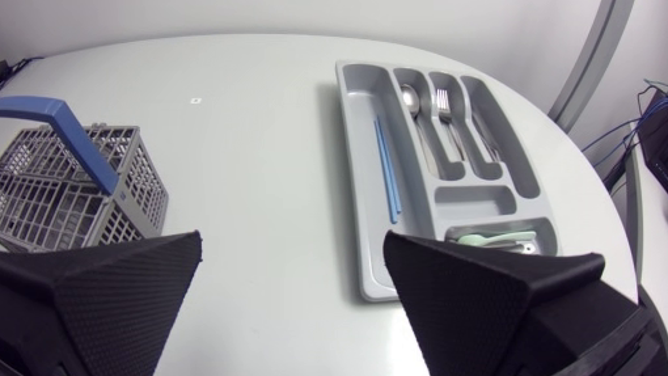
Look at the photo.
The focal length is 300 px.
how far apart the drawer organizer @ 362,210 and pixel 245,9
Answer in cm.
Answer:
approximately 55.0 centimetres
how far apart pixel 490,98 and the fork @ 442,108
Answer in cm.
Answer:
approximately 9.8 centimetres
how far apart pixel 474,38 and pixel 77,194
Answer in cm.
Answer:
approximately 84.0 centimetres
